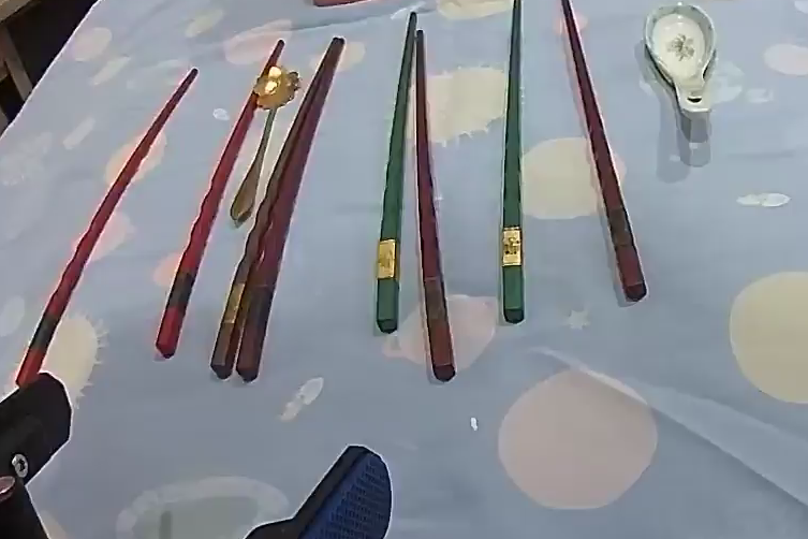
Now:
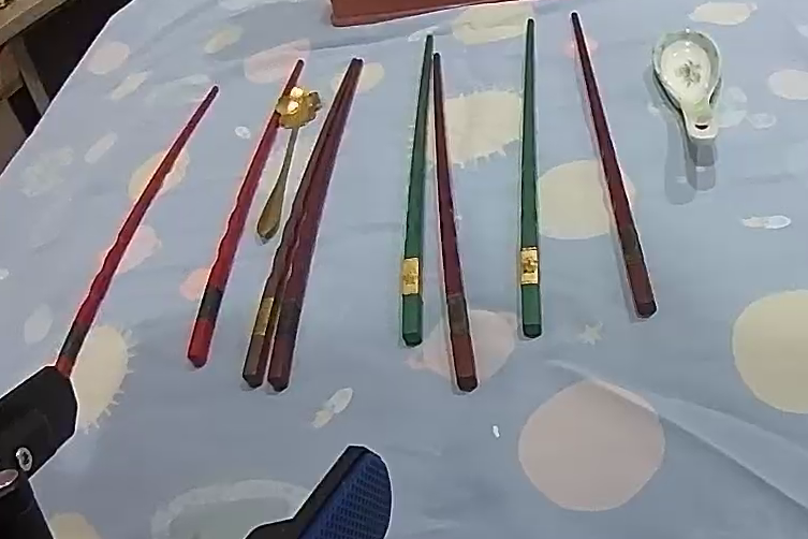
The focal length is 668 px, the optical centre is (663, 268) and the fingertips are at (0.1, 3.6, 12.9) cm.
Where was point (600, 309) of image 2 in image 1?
[587, 293]
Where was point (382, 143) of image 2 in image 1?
[361, 122]
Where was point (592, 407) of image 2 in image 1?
[578, 397]
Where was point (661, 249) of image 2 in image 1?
[652, 230]
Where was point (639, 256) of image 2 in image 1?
[629, 237]
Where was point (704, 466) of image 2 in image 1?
[699, 461]
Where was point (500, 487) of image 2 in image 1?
[479, 484]
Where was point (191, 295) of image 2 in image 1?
[162, 282]
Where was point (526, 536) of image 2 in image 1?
[506, 537]
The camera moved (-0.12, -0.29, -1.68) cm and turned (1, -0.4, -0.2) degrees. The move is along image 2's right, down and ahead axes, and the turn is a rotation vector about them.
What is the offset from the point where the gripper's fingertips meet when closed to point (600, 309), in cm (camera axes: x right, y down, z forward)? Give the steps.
Same point in image 1: (587, 293)
Lens distortion: small
Corrected for the turn = (587, 293) rotated by (-1, 0.4, 0.2) degrees = (592, 304)
Disparity in x = 592 - 600 = -8 px, too small to triangulate
Estimated depth ≈ 25.4 cm
Right of the camera = (x - centre x) × depth / focal length = (600 - 663) × 25.4 / 668 = -2.4 cm
Down from the camera = (y - centre y) × depth / focal length = (309 - 268) × 25.4 / 668 = 1.6 cm
Offset = (right, down, depth) - fingertips = (-2.4, 1.6, 25.4) - (0.1, 3.6, 12.9) = (-2.5, -2.0, 12.5) cm
Would the fingertips close on that exact spot? no
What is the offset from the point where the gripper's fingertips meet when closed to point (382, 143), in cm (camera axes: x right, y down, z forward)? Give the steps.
Same point in image 1: (361, 122)
Lens distortion: too large to triangulate
Estimated depth ≈ 32.4 cm
Right of the camera ≈ -14.8 cm
Down from the camera ≈ -6.5 cm
Offset = (right, down, depth) - fingertips = (-14.8, -6.5, 32.4) - (0.1, 3.6, 12.9) = (-14.9, -10.1, 19.5) cm
Would the fingertips close on that exact spot? no
